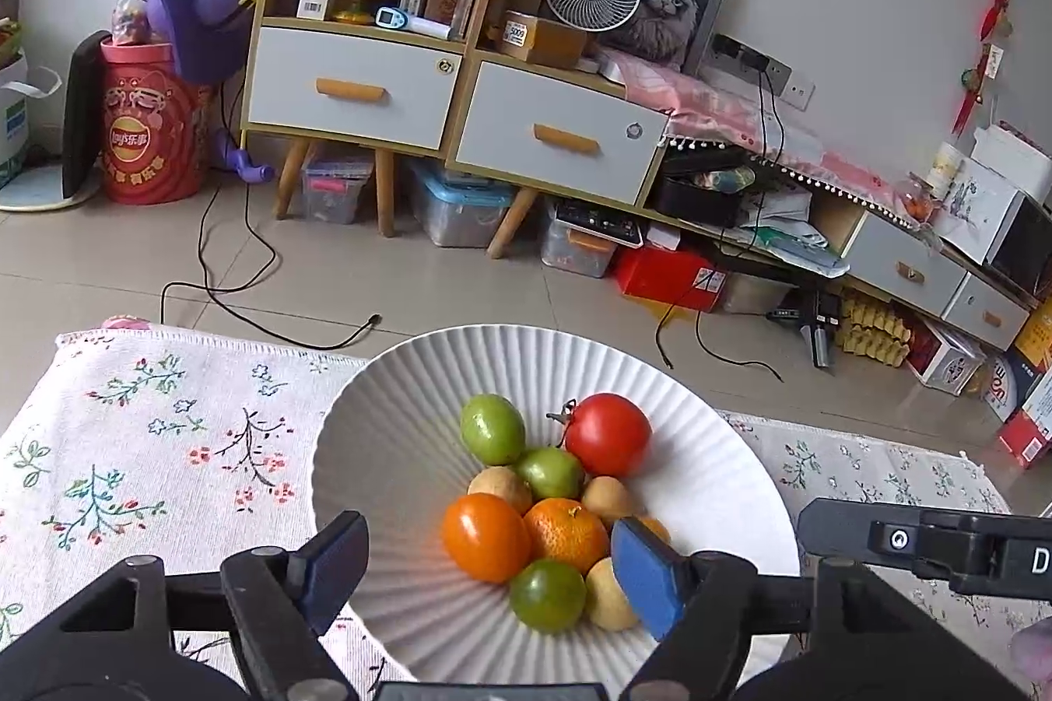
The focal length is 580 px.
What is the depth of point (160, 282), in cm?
83.4
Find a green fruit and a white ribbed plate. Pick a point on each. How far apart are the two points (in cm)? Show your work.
Green fruit: at (492, 426), depth ~ 24.2 cm
White ribbed plate: at (392, 458), depth ~ 23.0 cm
Difference across the image ~ 4.2 cm
Depth difference = 24.2 - 23.0 = 1.2 cm
Straight-line distance = sqrt(difference across the image**2 + depth difference**2) = sqrt(4.2**2 + 1.2**2) = 4.4 cm
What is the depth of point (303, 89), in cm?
86.1
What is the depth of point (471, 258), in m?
1.129
